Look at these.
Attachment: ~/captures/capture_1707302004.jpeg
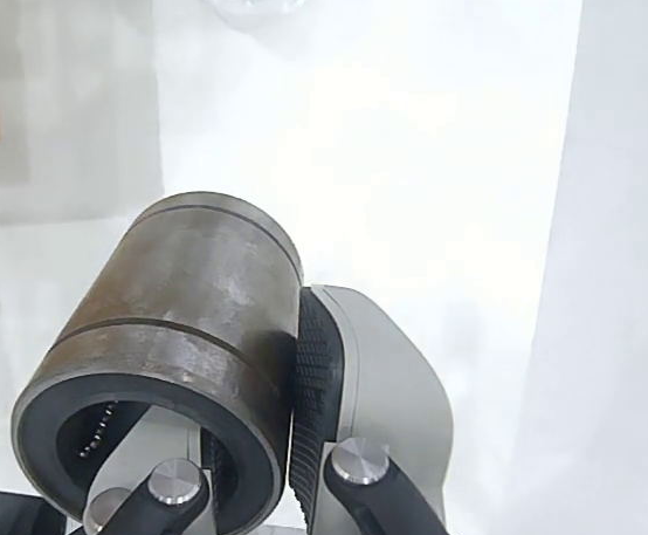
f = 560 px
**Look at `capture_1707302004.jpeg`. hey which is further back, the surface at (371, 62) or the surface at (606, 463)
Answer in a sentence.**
The surface at (606, 463) sits farther back.

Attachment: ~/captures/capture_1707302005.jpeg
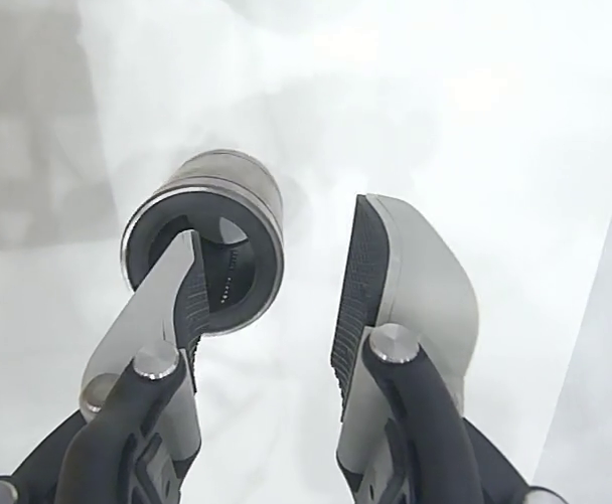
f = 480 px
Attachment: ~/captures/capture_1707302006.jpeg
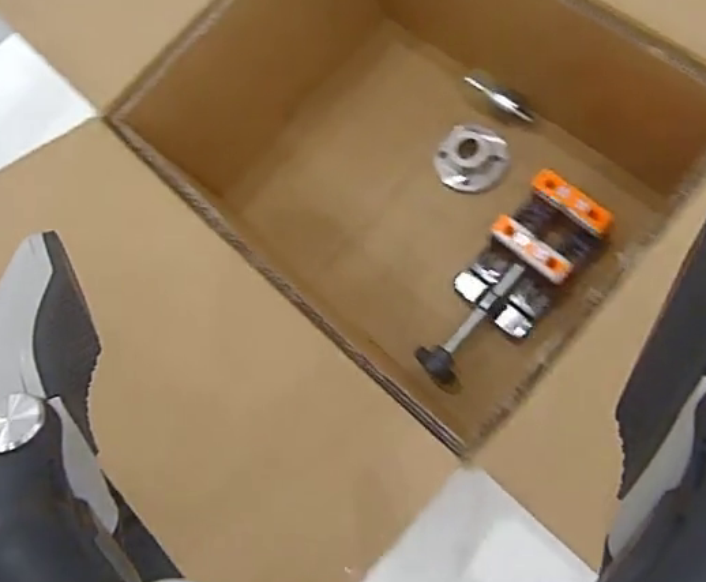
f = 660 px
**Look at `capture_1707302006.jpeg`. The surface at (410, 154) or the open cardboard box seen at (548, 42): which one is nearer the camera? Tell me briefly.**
Should be the open cardboard box seen at (548, 42).

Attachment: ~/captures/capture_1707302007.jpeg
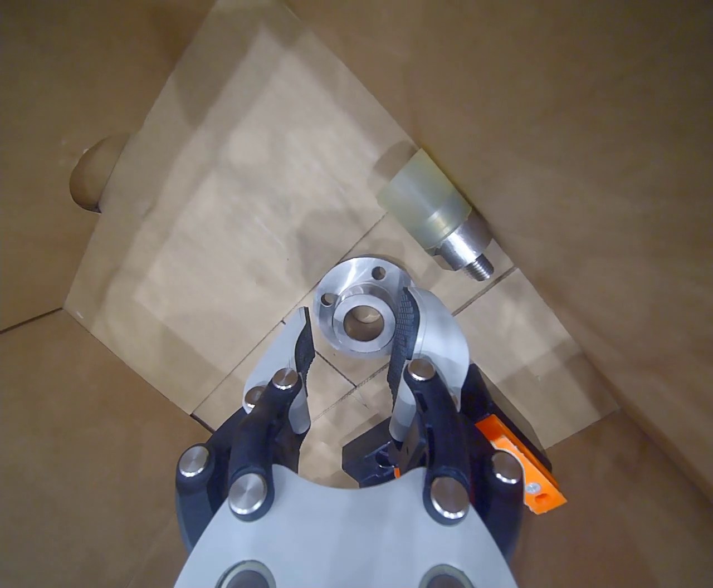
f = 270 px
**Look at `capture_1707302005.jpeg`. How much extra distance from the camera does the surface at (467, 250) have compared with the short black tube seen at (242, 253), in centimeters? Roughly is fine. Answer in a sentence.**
It's 11 centimeters farther away.

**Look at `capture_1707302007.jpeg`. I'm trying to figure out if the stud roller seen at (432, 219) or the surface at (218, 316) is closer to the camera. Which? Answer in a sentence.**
It looks like the stud roller seen at (432, 219) is nearer.

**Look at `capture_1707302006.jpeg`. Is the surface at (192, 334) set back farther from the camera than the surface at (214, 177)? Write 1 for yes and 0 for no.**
0

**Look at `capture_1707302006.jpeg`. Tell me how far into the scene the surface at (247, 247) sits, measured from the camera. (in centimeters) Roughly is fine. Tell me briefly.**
About 37 centimeters from the camera.

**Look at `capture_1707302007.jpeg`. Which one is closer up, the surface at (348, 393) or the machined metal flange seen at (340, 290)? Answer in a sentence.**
The nearer one is the machined metal flange seen at (340, 290).

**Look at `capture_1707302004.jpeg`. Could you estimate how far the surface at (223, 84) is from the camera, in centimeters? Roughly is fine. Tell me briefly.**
Maybe 33 centimeters.

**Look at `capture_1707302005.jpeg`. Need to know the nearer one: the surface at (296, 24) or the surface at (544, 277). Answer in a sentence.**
The surface at (296, 24) is closer.

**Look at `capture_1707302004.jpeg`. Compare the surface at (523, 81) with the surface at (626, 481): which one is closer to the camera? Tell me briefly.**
The surface at (523, 81), I think.

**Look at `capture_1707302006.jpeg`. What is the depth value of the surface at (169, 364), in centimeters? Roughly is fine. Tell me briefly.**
Roughly 33 centimeters.

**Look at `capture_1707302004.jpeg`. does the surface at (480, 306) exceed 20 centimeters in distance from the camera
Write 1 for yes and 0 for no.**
1

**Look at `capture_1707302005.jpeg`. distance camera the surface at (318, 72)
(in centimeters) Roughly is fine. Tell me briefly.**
Maybe 20 centimeters.

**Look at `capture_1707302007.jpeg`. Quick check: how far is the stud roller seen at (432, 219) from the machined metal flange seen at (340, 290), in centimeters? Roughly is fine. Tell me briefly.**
Around 6 centimeters, point to point.

